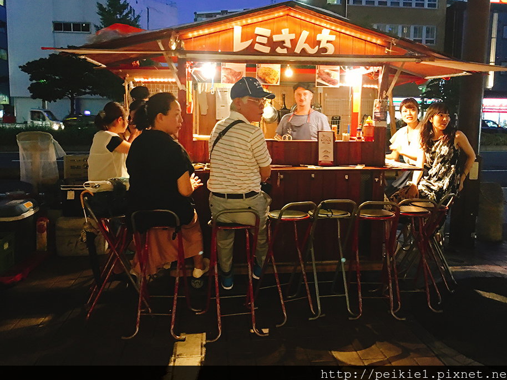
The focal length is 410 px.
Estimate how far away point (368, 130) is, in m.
5.656
